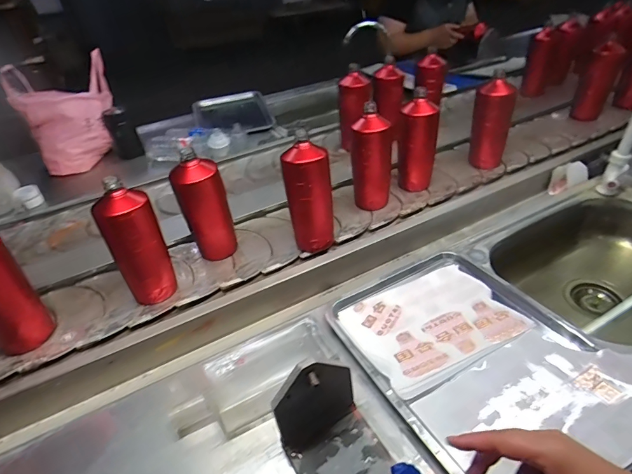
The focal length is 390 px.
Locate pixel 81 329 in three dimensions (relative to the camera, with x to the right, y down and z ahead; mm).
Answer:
(-378, 149, 627)

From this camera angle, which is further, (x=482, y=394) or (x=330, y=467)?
(x=482, y=394)

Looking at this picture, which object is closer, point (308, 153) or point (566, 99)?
point (308, 153)

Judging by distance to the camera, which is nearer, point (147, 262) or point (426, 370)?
point (426, 370)

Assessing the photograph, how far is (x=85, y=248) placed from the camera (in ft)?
2.764

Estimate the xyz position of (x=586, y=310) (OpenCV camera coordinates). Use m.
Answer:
(0.496, 0.135, 0.713)

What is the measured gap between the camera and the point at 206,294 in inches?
25.86

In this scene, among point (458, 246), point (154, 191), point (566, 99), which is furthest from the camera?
point (566, 99)

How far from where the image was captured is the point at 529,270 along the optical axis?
912 mm

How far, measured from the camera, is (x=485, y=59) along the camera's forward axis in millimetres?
1499

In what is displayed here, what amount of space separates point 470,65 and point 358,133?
3.607ft

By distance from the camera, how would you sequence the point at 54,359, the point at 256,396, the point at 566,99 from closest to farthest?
the point at 256,396, the point at 54,359, the point at 566,99

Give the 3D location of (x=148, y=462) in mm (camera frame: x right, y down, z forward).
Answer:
(-203, 274, 471)

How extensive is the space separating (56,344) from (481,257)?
72.2 cm

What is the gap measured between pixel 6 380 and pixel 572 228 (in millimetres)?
1094

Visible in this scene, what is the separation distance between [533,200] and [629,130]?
21.0cm

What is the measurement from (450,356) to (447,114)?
84.9 centimetres

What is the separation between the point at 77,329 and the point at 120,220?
0.208 m

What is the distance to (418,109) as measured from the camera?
0.766m

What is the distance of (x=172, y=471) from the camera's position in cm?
46.0

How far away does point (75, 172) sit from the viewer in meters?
1.133

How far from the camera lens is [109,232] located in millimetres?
573

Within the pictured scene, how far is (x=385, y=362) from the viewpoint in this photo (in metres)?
0.542
